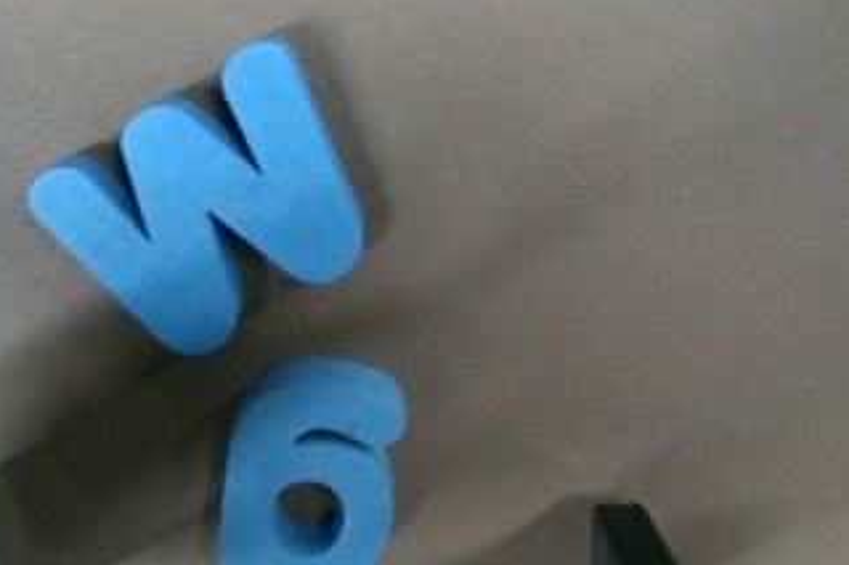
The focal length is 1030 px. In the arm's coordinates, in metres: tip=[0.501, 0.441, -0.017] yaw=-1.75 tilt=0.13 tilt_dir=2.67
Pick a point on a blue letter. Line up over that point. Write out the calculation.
Blue letter: at (155, 242)
Where the gripper would land: (290, 521)
Offset right in the picture ≈ -0.014 m
Offset up in the picture ≈ 0.053 m
Picture right, in the arm's axes = (cos(yaw), sin(yaw)) = (cos(-1.75), sin(-1.75)) = (-0.178, -0.984)
Picture up, in the arm's axes = (-sin(yaw), cos(yaw)) = (0.984, -0.178)
Move = offset right · picture right + offset up · picture up = -0.014 · (-0.178, -0.984) + 0.053 · (0.984, -0.178) = (0.055, 0.004) m
New position = tip + move = (0.501, 0.441) + (0.055, 0.004) = (0.556, 0.445) m
Distance to move = √(0.055² + 0.004²) = 0.055 m
Lined up before the move (within 0.02 m)? 0.055 ≥ 0.02, so no
